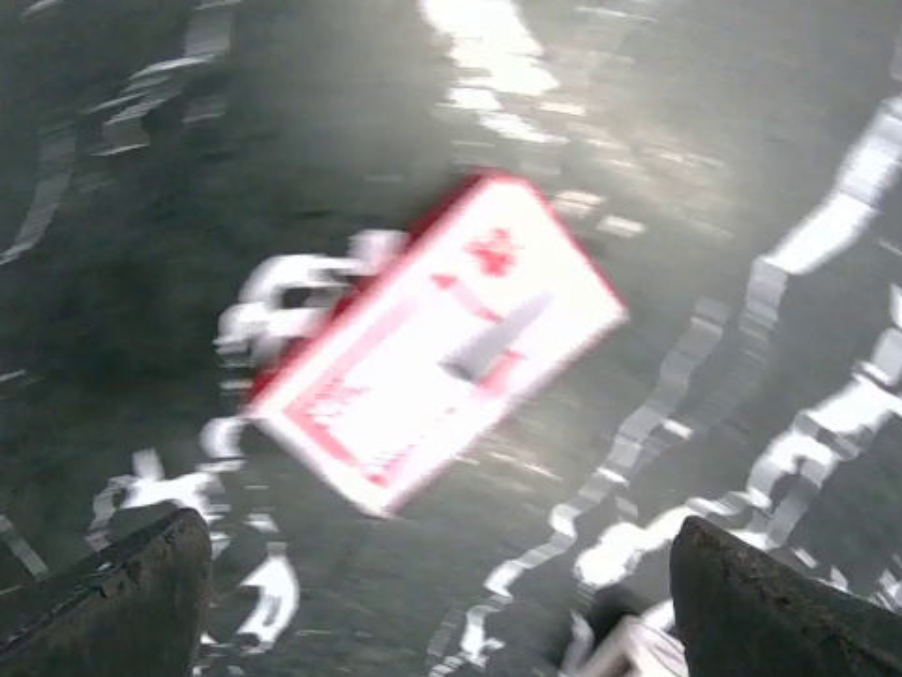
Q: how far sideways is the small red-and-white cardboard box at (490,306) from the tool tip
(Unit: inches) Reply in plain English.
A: Maybe 0.4 inches to the right.
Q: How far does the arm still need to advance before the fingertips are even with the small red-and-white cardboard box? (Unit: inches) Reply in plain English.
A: Roughly 1.7 inches ahead of the tips.
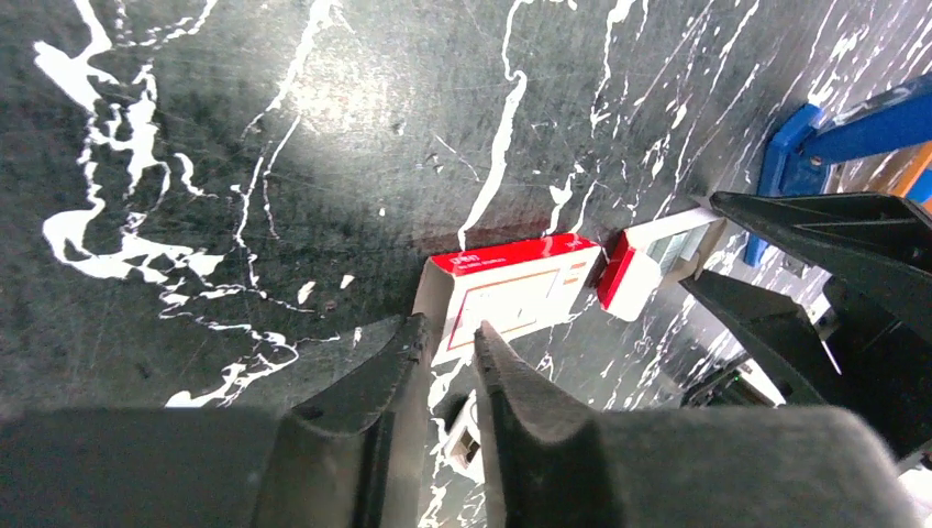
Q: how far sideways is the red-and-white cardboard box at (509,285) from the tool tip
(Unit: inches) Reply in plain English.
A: Maybe 0.8 inches to the right.
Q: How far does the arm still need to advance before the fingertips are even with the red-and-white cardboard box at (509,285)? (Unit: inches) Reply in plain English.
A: Roughly 0.5 inches ahead of the tips.
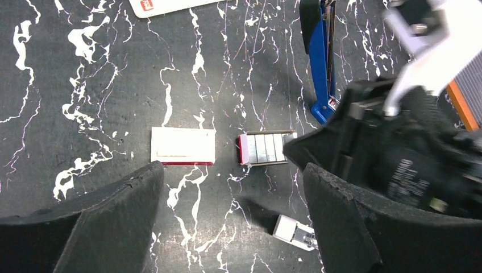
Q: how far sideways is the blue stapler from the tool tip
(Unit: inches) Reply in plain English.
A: Maybe 3.2 inches to the right.
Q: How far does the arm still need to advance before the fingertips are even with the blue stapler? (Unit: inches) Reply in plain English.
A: Roughly 6.5 inches ahead of the tips.
